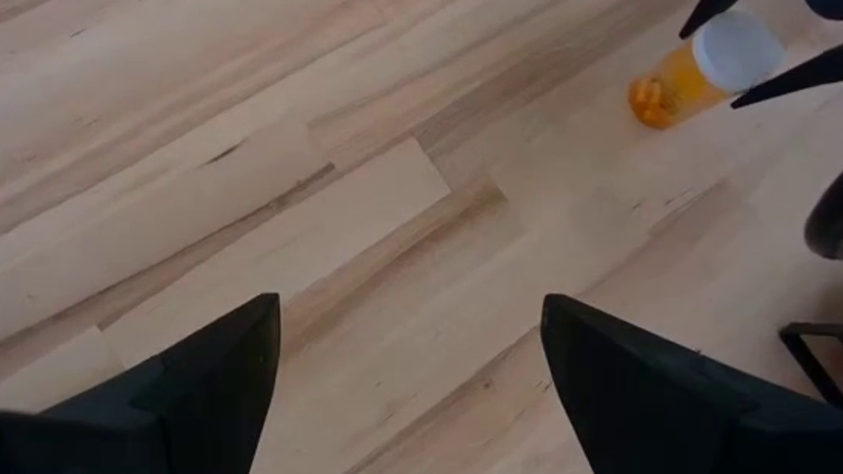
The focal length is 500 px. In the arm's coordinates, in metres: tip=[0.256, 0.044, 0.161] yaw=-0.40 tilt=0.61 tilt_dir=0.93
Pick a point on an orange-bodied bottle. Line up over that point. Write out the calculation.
Orange-bodied bottle: at (729, 58)
Going straight down, the gripper lands at: (341, 339)
Offset right in the image ≈ 0.197 m
Offset up in the image ≈ 0.144 m
Image right, in the arm's axes = (cos(yaw), sin(yaw)) = (cos(-0.40), sin(-0.40)) = (0.921, -0.389)
Image up, in the arm's axes = (-sin(yaw), cos(yaw)) = (0.389, 0.921)
Move = offset right * image right + offset up * image up = 0.197 * (0.921, -0.389) + 0.144 * (0.389, 0.921) = (0.237, 0.056) m
New position = tip + move = (0.256, 0.044) + (0.237, 0.056) = (0.493, 0.100) m
Length of the move = sqrt(0.237^2 + 0.056^2) = 0.244 m
Lined up already (within 0.02 m)? 0.244 >= 0.02, so no
